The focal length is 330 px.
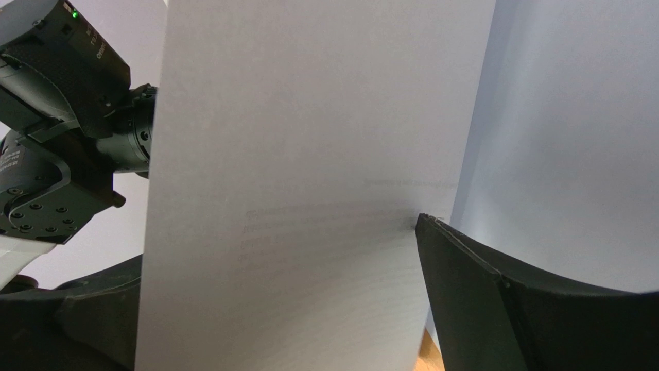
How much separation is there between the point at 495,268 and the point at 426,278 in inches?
2.05

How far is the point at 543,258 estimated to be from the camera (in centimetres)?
14.5

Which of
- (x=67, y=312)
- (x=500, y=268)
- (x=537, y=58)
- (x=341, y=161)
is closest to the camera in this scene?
(x=67, y=312)

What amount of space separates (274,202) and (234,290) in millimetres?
29

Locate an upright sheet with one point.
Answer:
(310, 154)

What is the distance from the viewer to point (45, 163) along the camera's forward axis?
21.3cm

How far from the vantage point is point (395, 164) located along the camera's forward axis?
13.3 centimetres

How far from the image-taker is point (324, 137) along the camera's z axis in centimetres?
10.6

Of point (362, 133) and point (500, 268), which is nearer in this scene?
point (500, 268)

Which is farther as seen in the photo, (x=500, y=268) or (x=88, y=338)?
(x=500, y=268)

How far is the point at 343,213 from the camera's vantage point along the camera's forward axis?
0.121 metres

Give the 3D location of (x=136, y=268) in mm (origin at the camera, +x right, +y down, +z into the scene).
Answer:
(-49, 22, 86)

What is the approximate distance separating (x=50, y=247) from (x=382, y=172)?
10.64 inches

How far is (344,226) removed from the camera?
0.404 feet

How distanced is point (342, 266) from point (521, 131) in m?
0.102

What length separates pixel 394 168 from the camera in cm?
13.3

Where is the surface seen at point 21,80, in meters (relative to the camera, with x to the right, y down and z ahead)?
(-0.155, -0.053, 0.168)

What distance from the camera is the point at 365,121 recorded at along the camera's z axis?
4.55 inches
